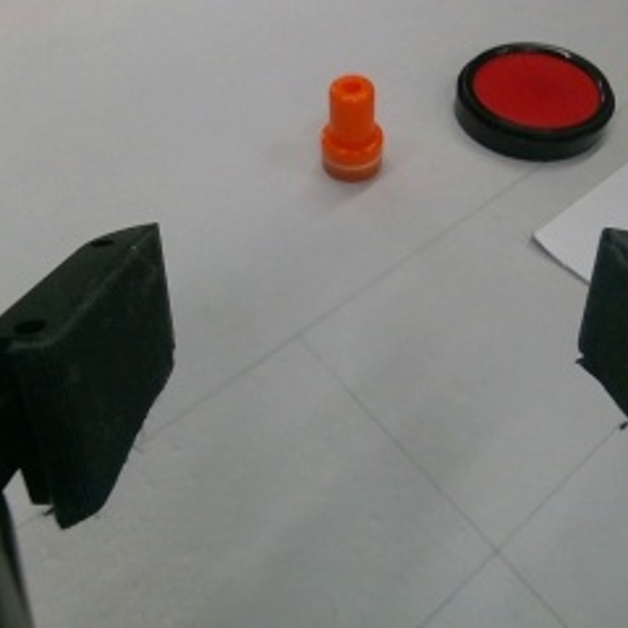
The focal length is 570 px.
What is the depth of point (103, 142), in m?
0.246
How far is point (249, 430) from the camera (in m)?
0.173
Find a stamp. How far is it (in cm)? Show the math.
Pixel: (354, 126)
Opposite edges: (351, 74), (351, 181)
Size in the image = 181 - 74 = 107 px
Physical size ≈ 4.0 cm
Distance = focal length · physical size / size in the image = 570 · 4.0 / 107 = 21.3 cm
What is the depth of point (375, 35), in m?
0.292
